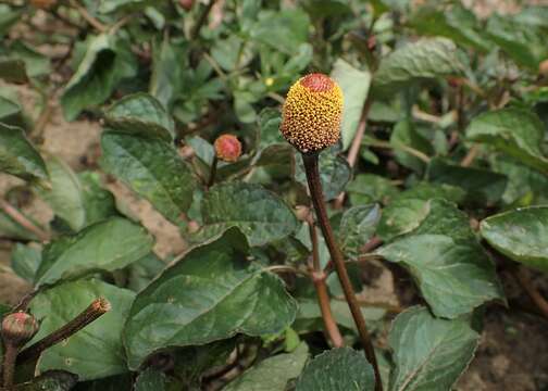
Q: Tell me if the green leaf at (207, 300) is nearer to the camera than 200mm. Yes or no?
A: No.
Q: Q: distance between the surface at (295, 15) and the green leaf at (207, 300) (millimeters)?
A: 185mm.
Q: how far is it the flower stem at (323, 291) to the yellow florets at (312, 113)
Use millimeters.
A: 97mm.
Q: Does the yellow florets appear deeper in the image than the surface at (295, 15)? Yes or no?
A: No.
